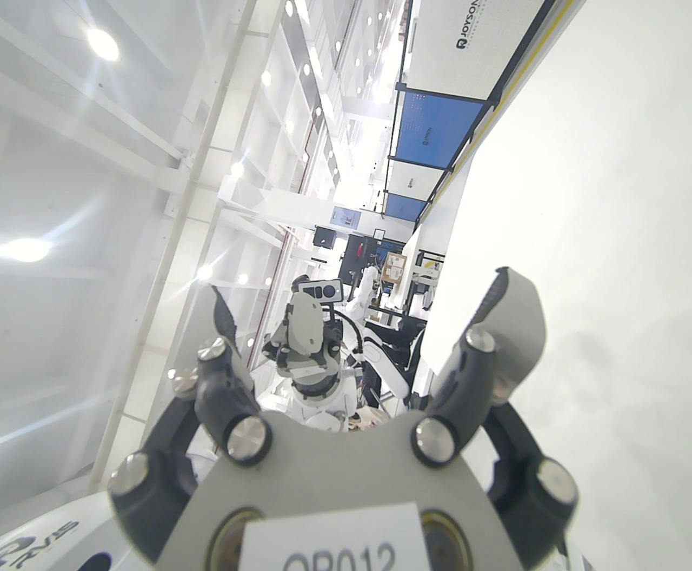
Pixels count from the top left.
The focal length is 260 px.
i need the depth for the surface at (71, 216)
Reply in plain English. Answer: The picture puts the surface at (71, 216) at a depth of 415 cm.
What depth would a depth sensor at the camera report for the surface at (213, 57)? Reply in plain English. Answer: The estimated depth of the surface at (213, 57) from the camera is 586 cm.
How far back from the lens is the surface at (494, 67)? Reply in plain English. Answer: Measured from the camera, the surface at (494, 67) is 233 cm away.
